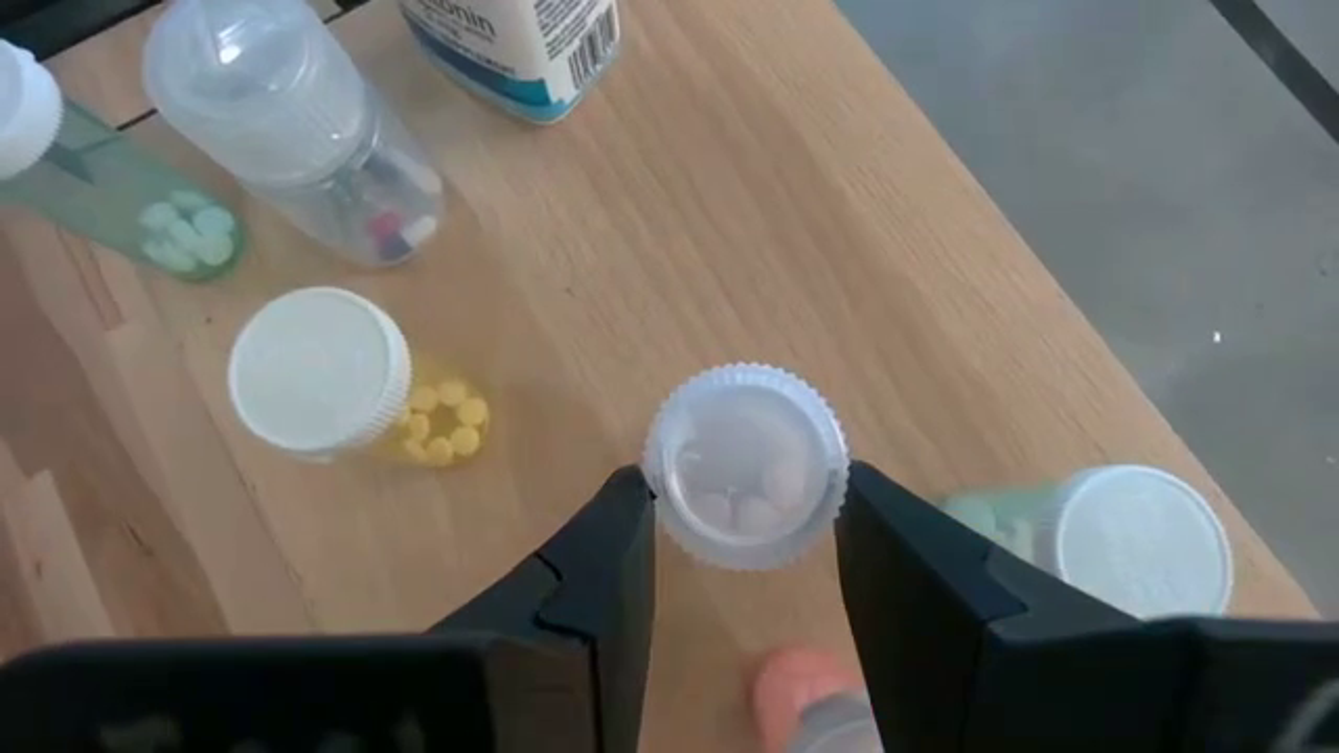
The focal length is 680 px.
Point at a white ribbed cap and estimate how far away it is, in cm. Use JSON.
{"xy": [745, 465], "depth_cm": 9.9}
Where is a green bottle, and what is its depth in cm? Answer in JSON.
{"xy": [1107, 538], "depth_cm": 10.0}
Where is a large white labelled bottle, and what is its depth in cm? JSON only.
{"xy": [515, 38], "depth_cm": 14.9}
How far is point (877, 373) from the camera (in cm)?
17.0
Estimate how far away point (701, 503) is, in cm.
10.1
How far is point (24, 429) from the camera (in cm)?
31.0
